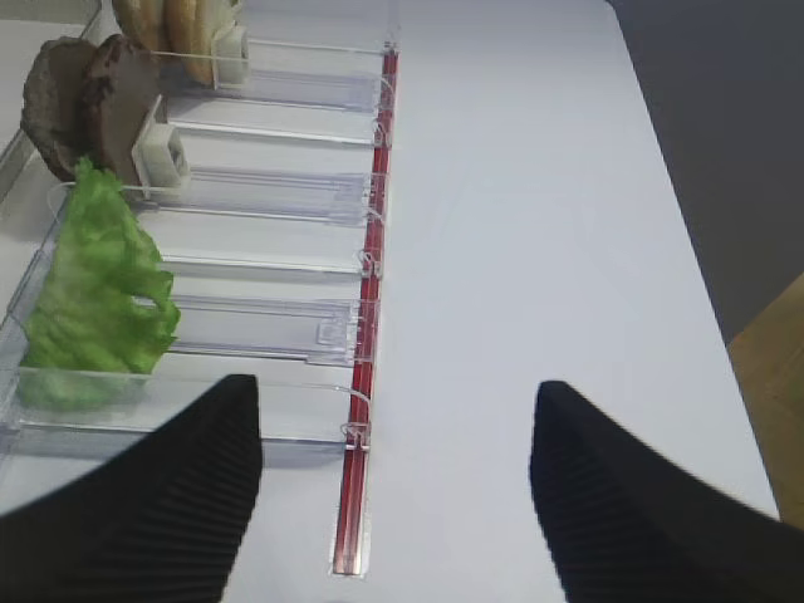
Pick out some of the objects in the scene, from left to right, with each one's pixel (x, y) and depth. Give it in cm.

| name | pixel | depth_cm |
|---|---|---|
| green lettuce leaf | [104, 304] | 27.3 |
| bread slice | [192, 25] | 38.8 |

